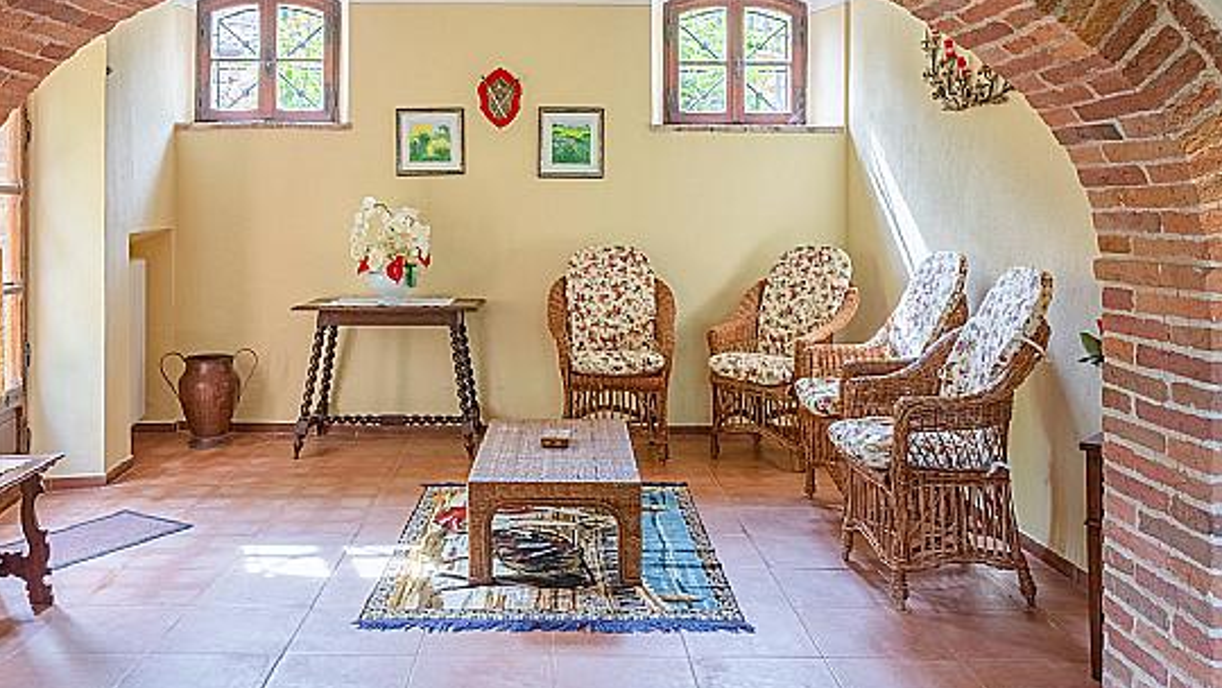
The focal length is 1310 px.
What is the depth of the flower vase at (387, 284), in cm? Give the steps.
Opposite edges: (361, 279), (415, 288)
True size ≈ 31.2 cm
Size in the image = sqrt((415 - 361)^2 + (288 - 279)^2) = 55 px
Distance = focal length * true size / size in the image = 1310 * 31.2 / 55 = 743.1 cm
